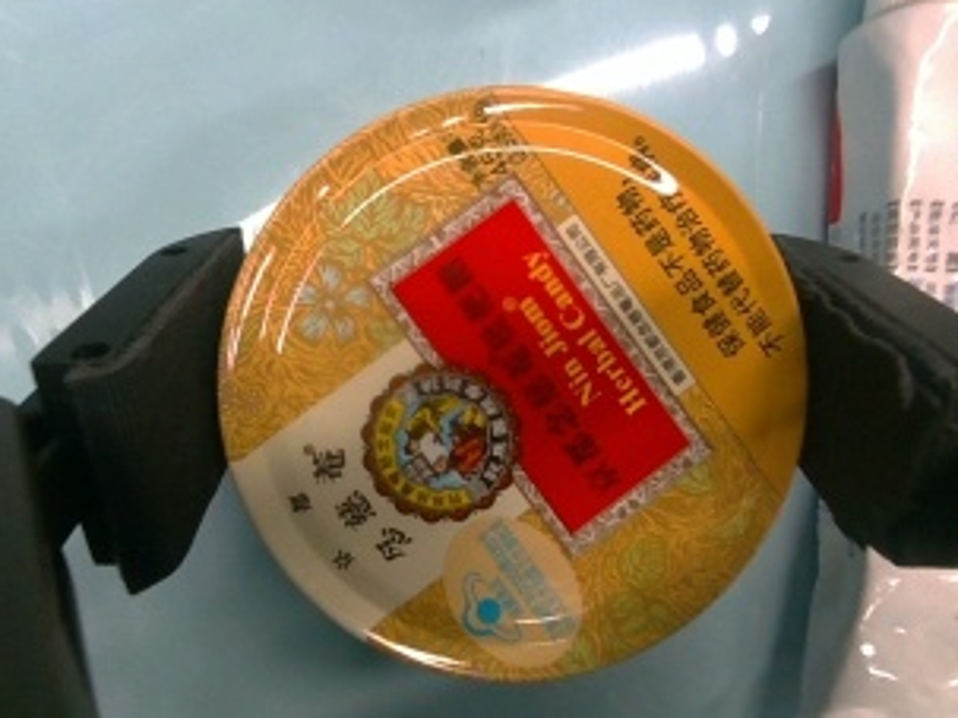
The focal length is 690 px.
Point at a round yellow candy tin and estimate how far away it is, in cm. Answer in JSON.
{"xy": [513, 368], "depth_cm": 7.3}
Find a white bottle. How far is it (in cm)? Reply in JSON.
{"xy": [921, 207], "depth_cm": 9.7}
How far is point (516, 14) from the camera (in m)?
0.11
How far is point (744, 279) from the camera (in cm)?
7.4
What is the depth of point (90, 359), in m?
0.06
